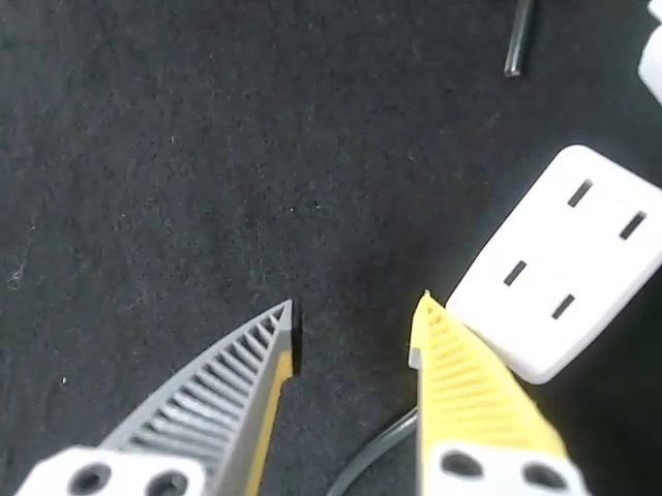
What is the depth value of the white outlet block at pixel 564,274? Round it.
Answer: 9 cm
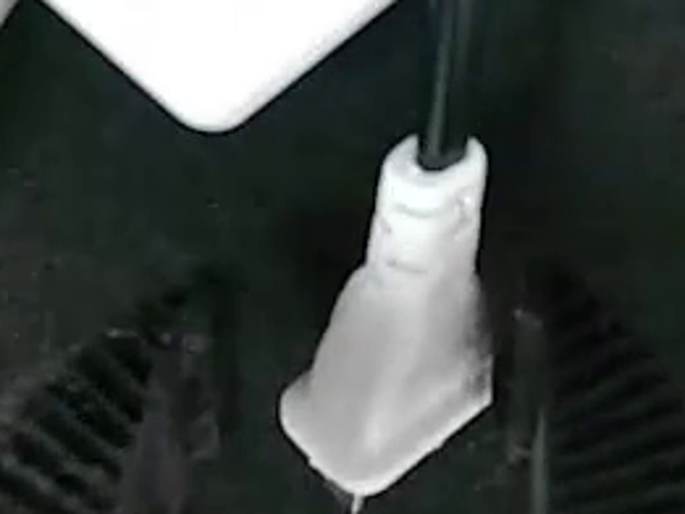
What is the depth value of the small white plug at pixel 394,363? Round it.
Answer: 12 cm
